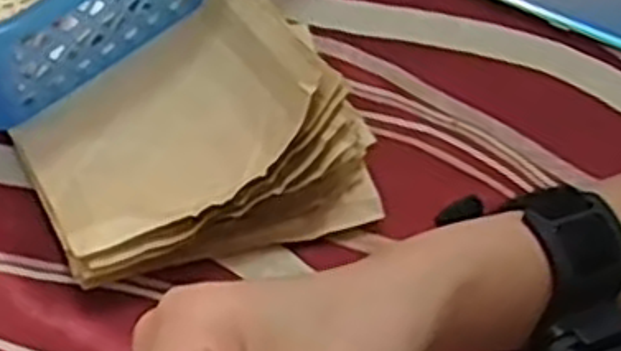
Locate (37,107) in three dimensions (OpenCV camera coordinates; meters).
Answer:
(-0.130, -0.032, 0.474)

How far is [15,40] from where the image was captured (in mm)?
421

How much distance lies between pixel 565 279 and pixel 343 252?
136mm

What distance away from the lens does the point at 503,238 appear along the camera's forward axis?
33.1 centimetres

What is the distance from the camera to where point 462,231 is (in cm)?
33.0

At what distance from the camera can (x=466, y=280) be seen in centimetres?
31.1

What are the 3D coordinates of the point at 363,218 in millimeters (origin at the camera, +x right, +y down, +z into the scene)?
(24, 20, 452)

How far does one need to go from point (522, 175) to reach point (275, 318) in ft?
0.816

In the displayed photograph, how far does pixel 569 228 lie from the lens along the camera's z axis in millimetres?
341

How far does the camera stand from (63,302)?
0.428m

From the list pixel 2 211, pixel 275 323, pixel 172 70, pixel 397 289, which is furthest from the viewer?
pixel 172 70

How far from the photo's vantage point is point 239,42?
48.8 centimetres

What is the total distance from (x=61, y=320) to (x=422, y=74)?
226 millimetres

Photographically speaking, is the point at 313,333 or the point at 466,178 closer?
the point at 313,333

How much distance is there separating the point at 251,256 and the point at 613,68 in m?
0.232

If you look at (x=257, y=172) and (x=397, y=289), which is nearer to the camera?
(x=397, y=289)

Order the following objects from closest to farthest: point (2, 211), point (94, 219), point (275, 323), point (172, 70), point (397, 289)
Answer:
point (275, 323), point (397, 289), point (94, 219), point (2, 211), point (172, 70)

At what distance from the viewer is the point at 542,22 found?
554 millimetres

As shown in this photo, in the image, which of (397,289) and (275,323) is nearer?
(275,323)

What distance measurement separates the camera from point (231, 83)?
474 millimetres

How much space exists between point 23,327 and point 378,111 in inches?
8.03

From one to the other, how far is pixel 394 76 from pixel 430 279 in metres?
0.231

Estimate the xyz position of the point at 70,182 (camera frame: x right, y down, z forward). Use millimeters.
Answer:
(-104, 3, 430)
